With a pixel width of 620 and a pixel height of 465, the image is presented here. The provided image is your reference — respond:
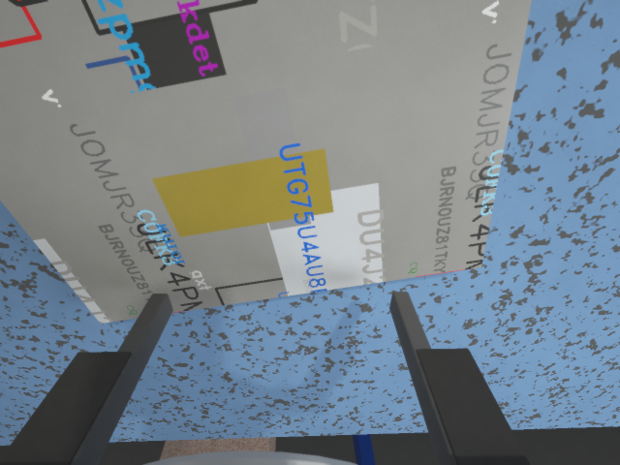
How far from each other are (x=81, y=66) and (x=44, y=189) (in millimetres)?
46

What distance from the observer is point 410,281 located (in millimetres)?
150

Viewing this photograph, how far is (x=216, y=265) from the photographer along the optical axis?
12.5 cm

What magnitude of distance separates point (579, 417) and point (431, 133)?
0.277m

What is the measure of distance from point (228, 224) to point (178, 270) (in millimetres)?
32

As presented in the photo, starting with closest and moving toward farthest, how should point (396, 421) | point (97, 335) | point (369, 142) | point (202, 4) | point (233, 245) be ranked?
point (202, 4) → point (369, 142) → point (233, 245) → point (97, 335) → point (396, 421)

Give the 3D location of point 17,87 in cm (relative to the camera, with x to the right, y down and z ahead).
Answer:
(-8.4, -4.2, 8.7)

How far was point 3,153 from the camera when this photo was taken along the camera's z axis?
9.7cm

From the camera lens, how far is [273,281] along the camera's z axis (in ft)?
0.429

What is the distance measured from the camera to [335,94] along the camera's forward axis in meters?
0.091

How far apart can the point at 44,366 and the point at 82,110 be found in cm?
16.6

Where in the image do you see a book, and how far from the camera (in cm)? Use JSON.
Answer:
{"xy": [253, 141], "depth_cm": 9.8}

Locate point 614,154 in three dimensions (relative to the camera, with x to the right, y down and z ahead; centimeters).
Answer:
(11.8, -3.0, 11.8)

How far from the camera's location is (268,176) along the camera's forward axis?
0.105 metres

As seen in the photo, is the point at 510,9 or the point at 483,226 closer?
the point at 510,9

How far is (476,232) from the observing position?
4.74 inches

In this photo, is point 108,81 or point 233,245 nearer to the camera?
point 108,81

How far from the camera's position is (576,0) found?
3.56 inches
